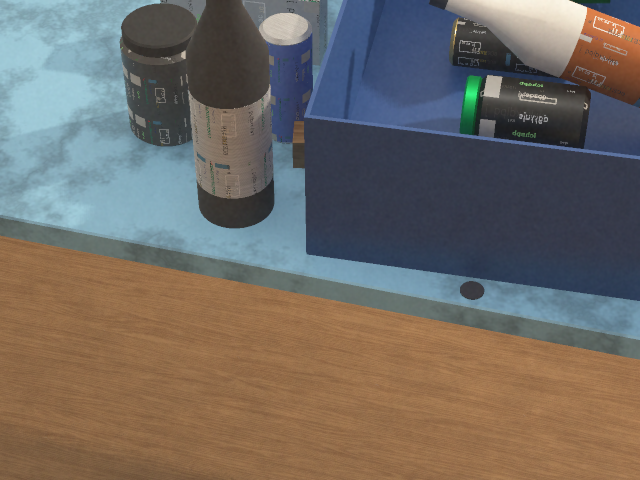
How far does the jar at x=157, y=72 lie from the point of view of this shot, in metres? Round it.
about 1.4 metres
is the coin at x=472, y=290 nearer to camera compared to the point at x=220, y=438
yes
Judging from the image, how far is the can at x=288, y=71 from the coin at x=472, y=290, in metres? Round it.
about 0.3 metres
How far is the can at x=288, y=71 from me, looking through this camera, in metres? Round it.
about 1.4 metres
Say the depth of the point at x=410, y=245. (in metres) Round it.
about 1.3 metres
